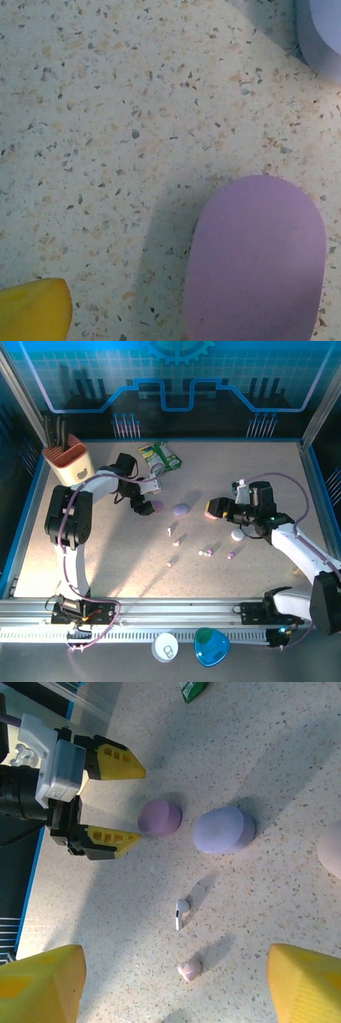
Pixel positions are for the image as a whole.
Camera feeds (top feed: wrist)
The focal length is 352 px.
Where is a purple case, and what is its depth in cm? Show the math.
Position in the image: (256, 273)
Endpoints: (187, 266), (322, 285)
Apparent size = √((322 − 187)² + (285 − 266)²) = 136 px
Real size ≈ 4.0 cm
Distance = focal length × real size ÷ apparent size = 352 × 4.0 ÷ 136 = 10.4 cm
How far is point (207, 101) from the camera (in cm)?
13.6
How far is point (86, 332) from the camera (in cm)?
12.4
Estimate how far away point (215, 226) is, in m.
0.105
